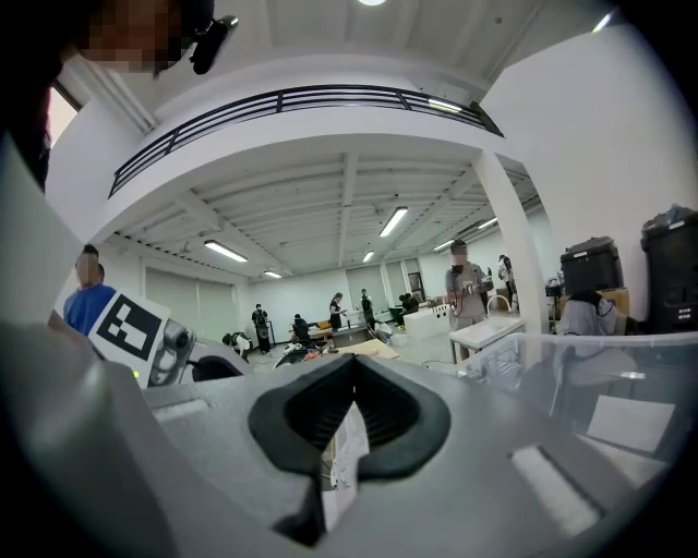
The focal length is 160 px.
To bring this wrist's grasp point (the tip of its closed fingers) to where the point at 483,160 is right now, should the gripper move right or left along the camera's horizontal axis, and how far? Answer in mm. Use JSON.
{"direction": "right", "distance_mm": 1471}

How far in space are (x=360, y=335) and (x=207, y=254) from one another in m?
4.001

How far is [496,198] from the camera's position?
134.9 cm

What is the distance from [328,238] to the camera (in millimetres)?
3823

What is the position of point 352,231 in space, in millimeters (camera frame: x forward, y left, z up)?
(3713, 19, 977)

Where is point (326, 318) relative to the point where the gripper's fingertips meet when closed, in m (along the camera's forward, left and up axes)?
(4.923, 0.840, -1.355)

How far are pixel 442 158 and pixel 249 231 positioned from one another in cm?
331.5

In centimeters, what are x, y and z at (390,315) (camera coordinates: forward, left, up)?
(513.9, -120.0, -133.7)

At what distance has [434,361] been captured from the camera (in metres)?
2.481

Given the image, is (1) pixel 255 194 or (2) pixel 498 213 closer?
(2) pixel 498 213

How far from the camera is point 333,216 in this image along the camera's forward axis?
2.871 meters

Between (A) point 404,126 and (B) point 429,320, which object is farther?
(B) point 429,320

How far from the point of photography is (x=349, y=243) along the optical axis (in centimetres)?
434.6

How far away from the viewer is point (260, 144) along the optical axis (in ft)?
3.308

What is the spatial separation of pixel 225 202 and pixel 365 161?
1889 mm

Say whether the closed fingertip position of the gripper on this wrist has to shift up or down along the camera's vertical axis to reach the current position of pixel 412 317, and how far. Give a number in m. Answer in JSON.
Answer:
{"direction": "down", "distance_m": 1.069}

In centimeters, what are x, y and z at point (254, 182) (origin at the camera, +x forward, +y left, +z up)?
(164.3, 117.8, 109.1)

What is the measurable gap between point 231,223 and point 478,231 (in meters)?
6.117

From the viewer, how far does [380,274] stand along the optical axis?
5.295 meters

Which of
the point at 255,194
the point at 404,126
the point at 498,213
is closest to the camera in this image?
the point at 404,126

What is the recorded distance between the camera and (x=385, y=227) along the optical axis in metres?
3.139

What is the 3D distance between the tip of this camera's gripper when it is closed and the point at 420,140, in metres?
1.835

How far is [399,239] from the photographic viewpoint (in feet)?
15.045

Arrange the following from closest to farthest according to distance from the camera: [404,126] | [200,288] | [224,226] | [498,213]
[404,126] → [498,213] → [224,226] → [200,288]

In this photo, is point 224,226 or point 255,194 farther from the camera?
point 224,226

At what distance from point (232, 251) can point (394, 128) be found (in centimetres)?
304.6

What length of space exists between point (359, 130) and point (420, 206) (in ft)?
7.854
